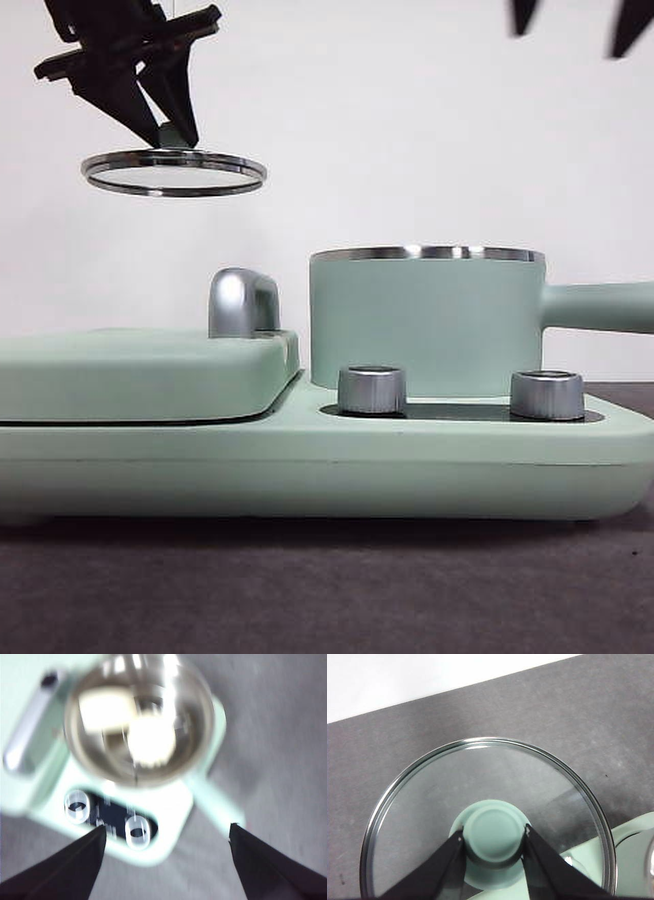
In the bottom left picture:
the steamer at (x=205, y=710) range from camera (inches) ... 9.4
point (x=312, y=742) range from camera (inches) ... 14.7
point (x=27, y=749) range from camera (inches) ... 10.1
